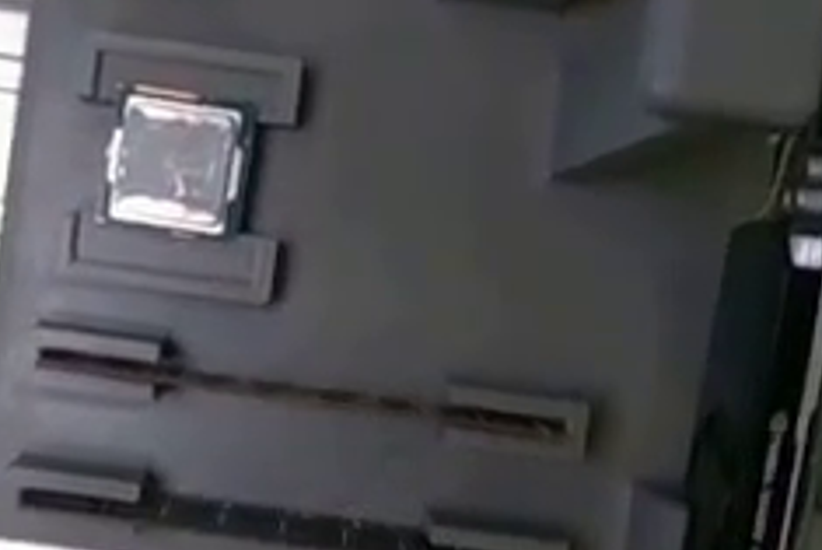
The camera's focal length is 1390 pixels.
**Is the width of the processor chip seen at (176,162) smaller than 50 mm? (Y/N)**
Y

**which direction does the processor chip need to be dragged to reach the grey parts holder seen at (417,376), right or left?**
Right

